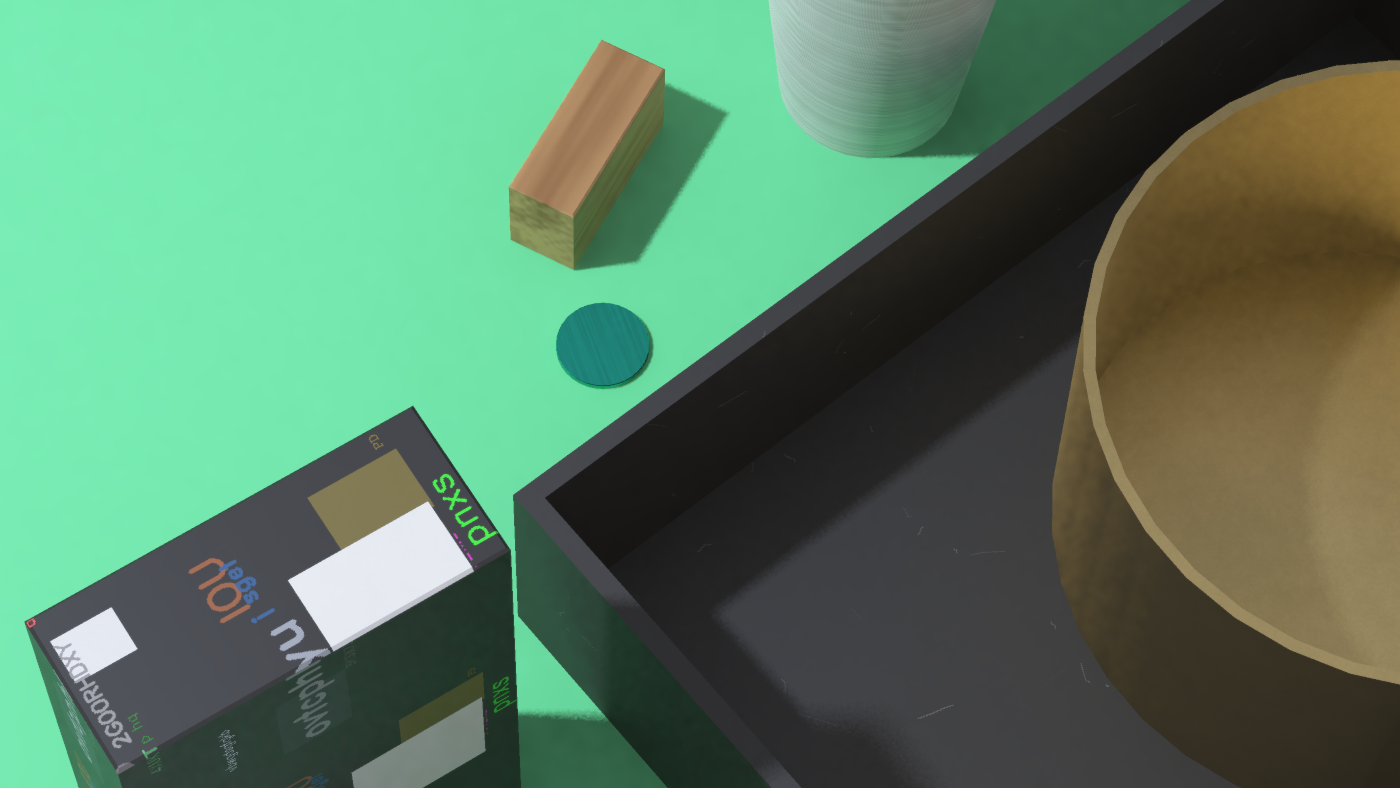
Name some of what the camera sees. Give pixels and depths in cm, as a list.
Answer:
- block (587, 154): 105.0 cm

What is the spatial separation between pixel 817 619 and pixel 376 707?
18.6cm

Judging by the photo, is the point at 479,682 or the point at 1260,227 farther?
the point at 1260,227

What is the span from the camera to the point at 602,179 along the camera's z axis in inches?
41.46

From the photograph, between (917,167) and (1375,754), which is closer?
(1375,754)

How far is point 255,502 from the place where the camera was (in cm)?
84.0

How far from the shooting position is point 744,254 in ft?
3.520

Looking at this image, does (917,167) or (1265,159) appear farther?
(917,167)

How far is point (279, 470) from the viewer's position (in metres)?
1.041

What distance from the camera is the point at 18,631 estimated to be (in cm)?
101.9

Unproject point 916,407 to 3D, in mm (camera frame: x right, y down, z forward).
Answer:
(58, 4, 1050)

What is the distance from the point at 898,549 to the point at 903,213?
3.70 inches

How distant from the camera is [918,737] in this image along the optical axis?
100.9cm

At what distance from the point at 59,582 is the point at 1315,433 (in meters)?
0.332

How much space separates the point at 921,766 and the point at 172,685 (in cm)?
25.0

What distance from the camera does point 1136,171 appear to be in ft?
3.545

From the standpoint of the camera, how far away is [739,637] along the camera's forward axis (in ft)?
3.346

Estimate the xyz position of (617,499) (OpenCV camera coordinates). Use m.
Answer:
(-0.021, 0.027, 0.993)
